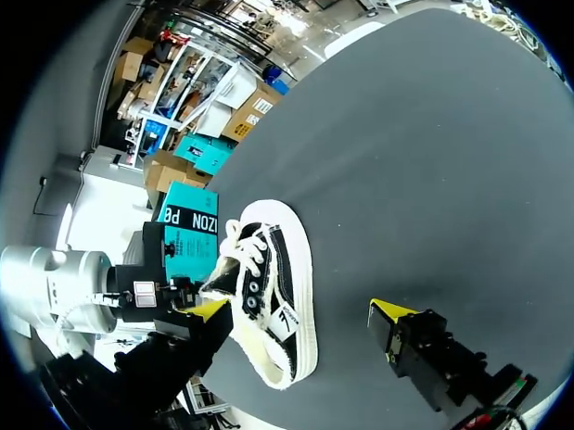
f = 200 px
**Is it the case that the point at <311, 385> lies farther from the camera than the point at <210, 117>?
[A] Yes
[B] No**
[B] No

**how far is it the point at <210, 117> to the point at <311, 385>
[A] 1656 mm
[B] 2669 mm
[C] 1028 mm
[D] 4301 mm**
[A] 1656 mm

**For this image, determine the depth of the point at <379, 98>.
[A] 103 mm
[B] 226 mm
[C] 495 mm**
[B] 226 mm

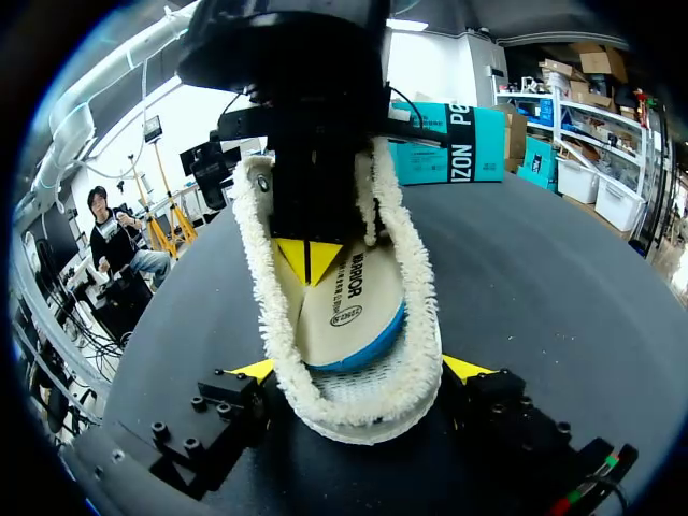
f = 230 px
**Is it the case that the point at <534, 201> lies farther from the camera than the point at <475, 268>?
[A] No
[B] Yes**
[B] Yes

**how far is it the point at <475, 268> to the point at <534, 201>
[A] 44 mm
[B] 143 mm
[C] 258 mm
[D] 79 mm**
[C] 258 mm

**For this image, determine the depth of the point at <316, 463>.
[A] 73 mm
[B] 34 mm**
[A] 73 mm

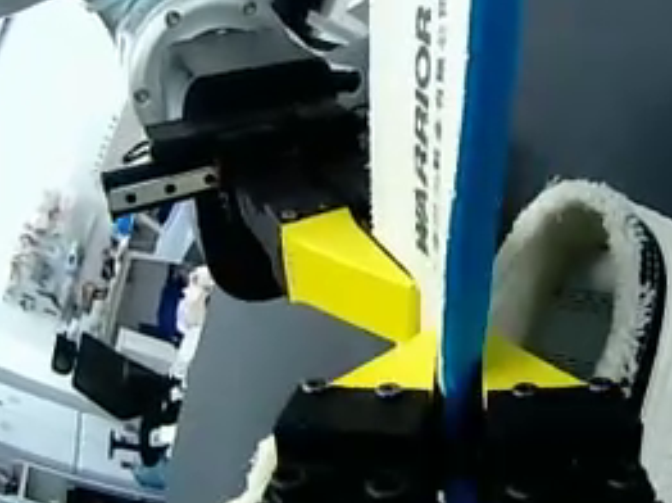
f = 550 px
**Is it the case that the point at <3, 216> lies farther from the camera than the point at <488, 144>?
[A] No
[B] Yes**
[B] Yes

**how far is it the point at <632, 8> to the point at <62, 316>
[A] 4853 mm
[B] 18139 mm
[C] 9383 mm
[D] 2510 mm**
[A] 4853 mm

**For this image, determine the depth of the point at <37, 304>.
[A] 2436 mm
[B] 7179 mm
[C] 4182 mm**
[C] 4182 mm

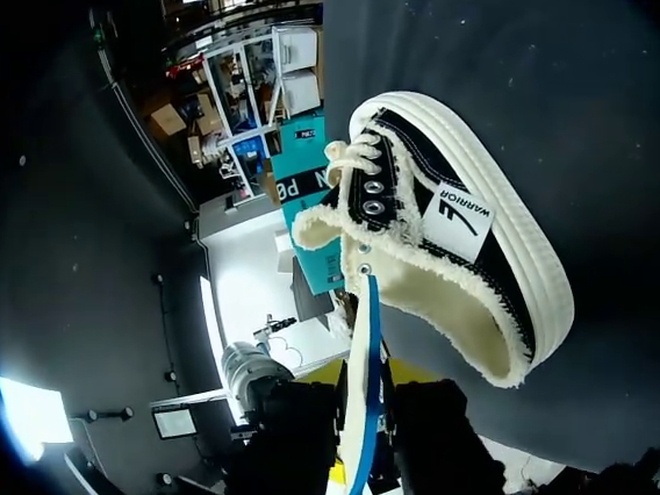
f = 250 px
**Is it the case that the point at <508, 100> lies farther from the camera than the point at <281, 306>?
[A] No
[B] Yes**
[A] No

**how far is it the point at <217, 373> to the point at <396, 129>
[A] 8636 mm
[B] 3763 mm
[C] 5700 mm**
[B] 3763 mm

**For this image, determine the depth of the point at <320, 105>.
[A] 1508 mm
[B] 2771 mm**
[A] 1508 mm

